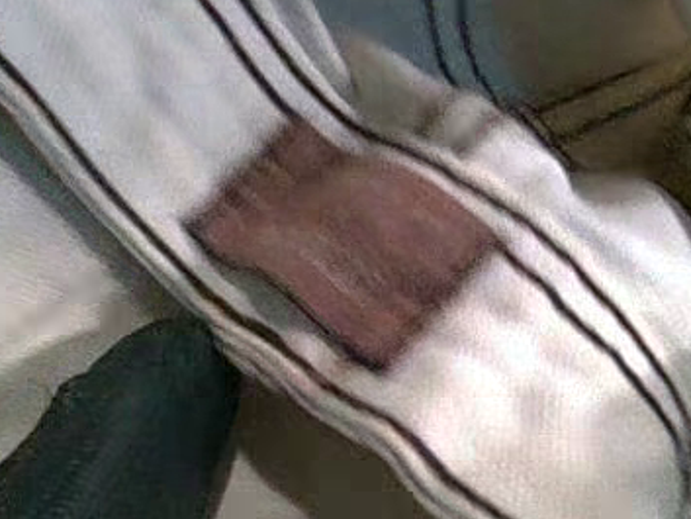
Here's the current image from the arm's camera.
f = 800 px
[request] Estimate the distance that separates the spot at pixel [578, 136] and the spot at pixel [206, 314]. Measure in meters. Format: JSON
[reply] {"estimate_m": 0.076}
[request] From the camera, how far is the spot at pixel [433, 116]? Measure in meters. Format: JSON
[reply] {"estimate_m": 0.112}
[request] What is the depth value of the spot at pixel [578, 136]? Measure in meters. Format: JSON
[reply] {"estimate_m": 0.137}
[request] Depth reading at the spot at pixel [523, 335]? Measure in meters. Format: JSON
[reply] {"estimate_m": 0.093}
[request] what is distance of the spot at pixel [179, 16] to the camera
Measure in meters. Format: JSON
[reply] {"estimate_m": 0.107}
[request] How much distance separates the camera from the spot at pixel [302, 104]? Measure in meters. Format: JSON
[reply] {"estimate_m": 0.112}
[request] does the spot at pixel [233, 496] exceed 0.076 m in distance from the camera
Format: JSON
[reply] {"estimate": true}
